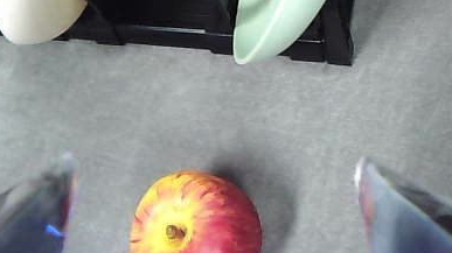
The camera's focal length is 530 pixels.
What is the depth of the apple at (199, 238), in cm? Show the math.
Physical size ≈ 7.0 cm
Endpoints: (133, 224), (259, 251)
Size in pixels = sqrt((259 - 133)^2 + (251 - 224)^2) = 129 px
Distance from the camera = focal length * physical size / size in pixels = 530 * 7.0 / 129 = 28.8 cm
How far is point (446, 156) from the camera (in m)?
0.307
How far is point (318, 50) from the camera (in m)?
0.343
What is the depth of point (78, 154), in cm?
38.4
